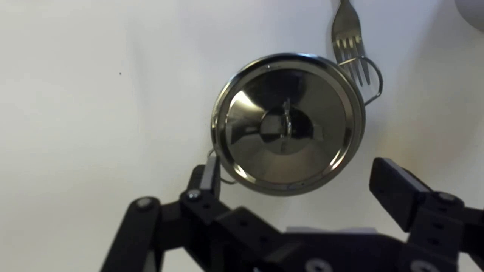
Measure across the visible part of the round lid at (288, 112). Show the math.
Real size ≈ 9.1 cm
Opposite edges: (288, 53), (288, 195)
Size in the image = 195 − 53 = 142 px
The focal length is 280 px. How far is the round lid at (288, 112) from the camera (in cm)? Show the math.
Depth = focal length × real size ÷ size in the image = 280 × 9.1 ÷ 142 = 17.9 cm
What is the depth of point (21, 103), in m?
0.248
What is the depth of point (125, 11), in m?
0.226
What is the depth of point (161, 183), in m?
0.269
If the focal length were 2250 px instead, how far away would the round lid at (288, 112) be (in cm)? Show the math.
Depth = focal length × real size ÷ size in the image = 2250 × 9.1 ÷ 142 = 144.2 cm
